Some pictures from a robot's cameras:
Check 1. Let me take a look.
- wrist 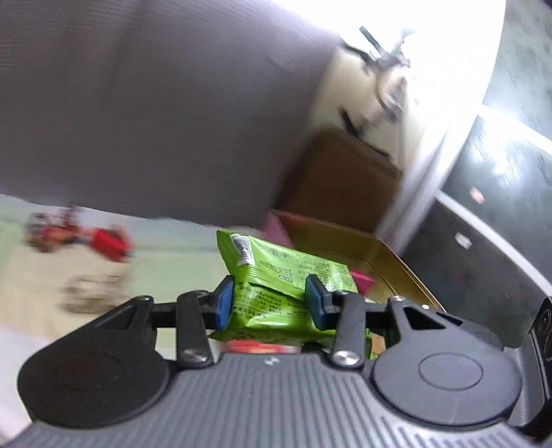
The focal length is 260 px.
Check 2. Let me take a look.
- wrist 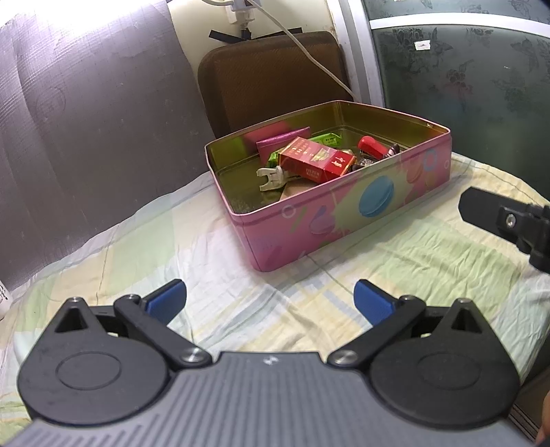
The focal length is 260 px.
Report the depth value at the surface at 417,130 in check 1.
61.1 cm.
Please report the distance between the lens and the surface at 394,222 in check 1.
70.4 cm.
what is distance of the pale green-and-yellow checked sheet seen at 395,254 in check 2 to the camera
23.2 cm.
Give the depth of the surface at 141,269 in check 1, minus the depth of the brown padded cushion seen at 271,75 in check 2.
-18.9 cm.
